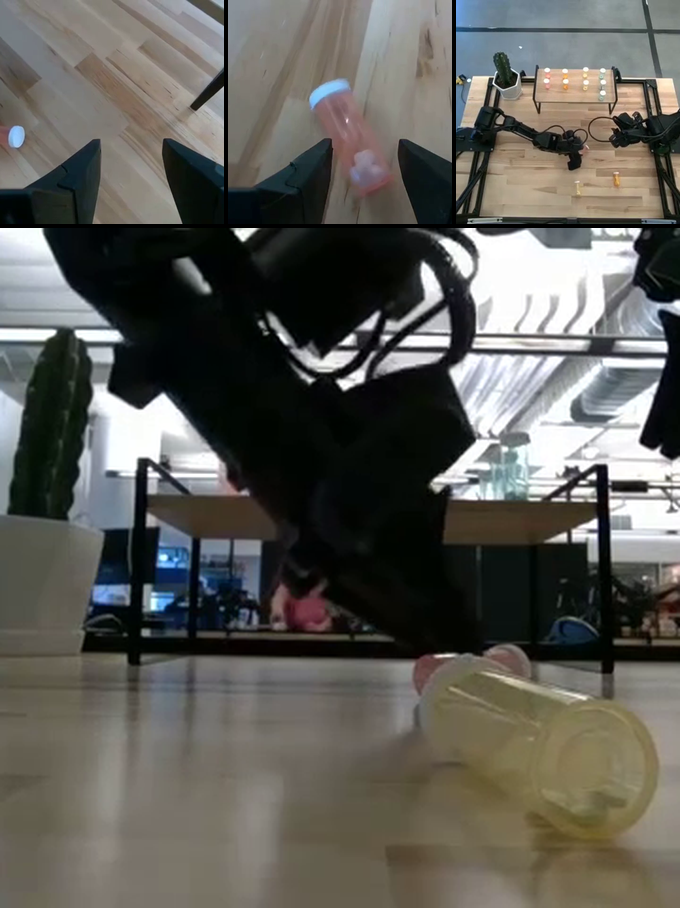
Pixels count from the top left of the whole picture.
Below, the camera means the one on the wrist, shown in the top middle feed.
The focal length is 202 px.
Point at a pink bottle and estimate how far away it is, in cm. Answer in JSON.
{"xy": [348, 143], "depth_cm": 12.7}
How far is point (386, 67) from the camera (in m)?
0.151
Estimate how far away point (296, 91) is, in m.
0.139
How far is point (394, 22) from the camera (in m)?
0.167
